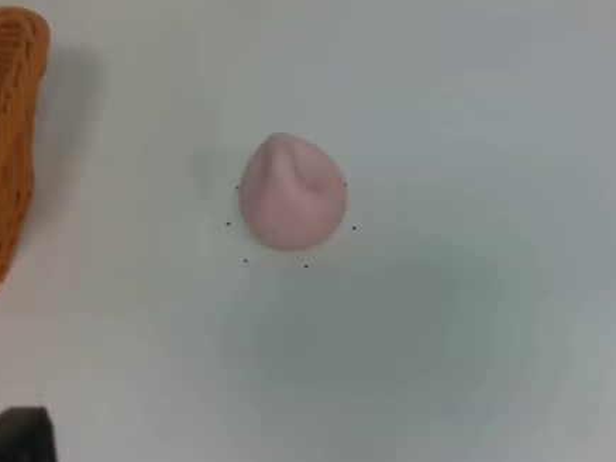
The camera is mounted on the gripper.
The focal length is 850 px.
Operator: What's the range from the camera to the point at column 292, row 193? Round it.
Robot: 19 inches
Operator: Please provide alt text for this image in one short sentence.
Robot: A pink rounded object rests on a pale surface, with part of a brown woven item at the left edge.
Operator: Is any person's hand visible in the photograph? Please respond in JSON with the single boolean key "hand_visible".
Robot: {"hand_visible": false}
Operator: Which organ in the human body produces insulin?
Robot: The pancreas
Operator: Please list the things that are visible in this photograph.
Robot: Pink rounded object, brown woven item, dark object at the corner, small black specks, pale surface
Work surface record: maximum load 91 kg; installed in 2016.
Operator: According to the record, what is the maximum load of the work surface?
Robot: The maximum load of the work surface is 91 kg.
